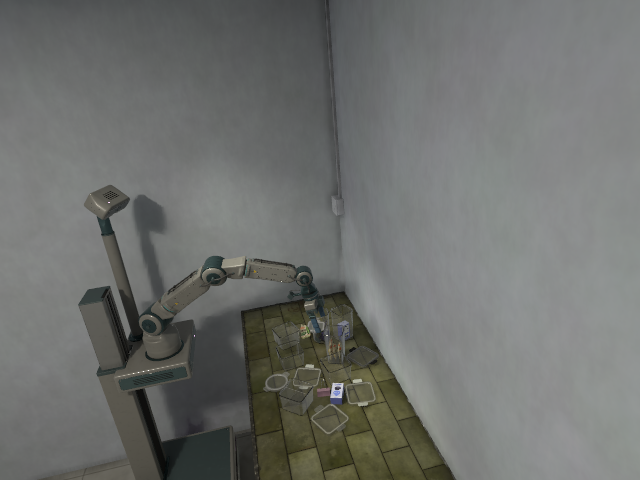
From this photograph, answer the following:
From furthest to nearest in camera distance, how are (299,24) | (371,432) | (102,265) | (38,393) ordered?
(38,393) → (102,265) → (299,24) → (371,432)

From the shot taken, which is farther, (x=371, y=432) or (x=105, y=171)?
(x=105, y=171)

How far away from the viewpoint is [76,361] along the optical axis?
7.118 feet

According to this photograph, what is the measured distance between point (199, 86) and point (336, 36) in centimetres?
64.4

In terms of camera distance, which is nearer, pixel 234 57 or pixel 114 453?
pixel 234 57

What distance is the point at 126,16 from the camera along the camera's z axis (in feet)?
5.521

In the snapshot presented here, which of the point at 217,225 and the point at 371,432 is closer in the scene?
the point at 371,432

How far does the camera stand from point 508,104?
751 mm

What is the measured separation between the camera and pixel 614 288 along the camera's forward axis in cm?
59.3

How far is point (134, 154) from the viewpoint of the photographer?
6.150ft

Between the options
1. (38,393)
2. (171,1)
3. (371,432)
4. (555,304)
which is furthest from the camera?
(38,393)

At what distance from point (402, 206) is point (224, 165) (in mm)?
1015

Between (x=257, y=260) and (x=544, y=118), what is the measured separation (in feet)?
3.812

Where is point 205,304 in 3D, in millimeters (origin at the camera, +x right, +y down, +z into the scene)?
(-622, 351, 2218)

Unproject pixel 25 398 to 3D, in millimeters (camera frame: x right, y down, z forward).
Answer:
(-1573, 847, 2180)

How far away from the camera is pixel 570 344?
0.696m

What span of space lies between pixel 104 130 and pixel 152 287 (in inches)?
31.45

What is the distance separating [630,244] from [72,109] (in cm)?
199.6

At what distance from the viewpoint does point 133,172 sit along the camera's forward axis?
190.1cm

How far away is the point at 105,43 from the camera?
170.0 centimetres

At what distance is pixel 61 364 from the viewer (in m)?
2.157

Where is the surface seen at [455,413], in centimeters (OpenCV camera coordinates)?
(39.3, 50.4, 118.5)

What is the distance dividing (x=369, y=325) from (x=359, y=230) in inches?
18.49
